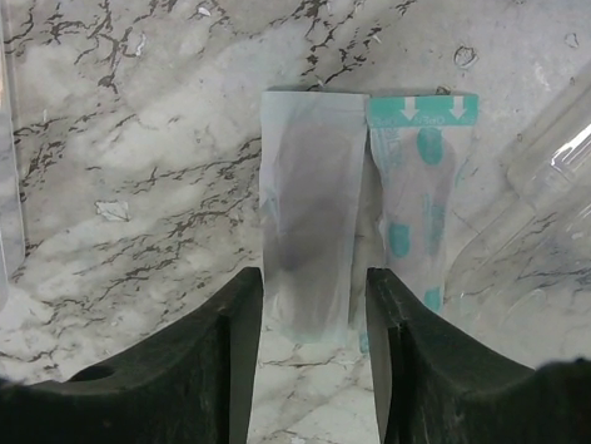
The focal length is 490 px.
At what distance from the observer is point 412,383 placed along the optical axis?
72 millimetres

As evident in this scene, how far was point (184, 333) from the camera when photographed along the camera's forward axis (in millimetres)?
97

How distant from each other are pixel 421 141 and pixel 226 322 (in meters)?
0.074

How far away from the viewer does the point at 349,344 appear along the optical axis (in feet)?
0.600

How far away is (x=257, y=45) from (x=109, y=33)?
0.042 m

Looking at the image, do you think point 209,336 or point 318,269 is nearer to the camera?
point 209,336

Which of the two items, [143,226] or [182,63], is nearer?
[182,63]

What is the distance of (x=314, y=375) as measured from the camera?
0.193 m

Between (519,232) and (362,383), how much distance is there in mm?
84

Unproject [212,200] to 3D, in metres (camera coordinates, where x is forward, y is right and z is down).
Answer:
(0.163, -0.027, -0.007)

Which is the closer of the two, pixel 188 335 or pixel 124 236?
pixel 188 335

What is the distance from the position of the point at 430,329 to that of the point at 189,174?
9.6cm

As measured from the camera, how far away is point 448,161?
0.138m

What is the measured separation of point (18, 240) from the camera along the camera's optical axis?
0.181 m

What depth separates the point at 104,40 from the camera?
14.3 centimetres

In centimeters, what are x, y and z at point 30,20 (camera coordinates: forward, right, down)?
(14.4, -7.4, -5.7)

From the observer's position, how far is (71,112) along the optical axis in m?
0.155
